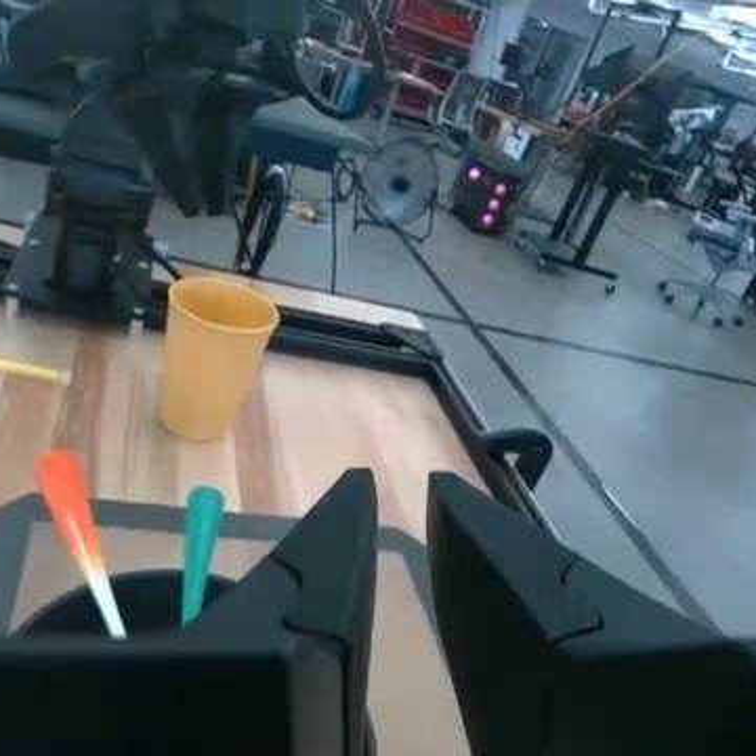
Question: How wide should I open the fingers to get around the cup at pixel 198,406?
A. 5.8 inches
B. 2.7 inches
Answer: B.

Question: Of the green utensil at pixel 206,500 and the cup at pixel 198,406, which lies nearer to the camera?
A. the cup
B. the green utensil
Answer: B.

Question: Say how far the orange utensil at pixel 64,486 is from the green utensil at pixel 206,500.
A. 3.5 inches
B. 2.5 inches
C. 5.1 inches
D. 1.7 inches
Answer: B.

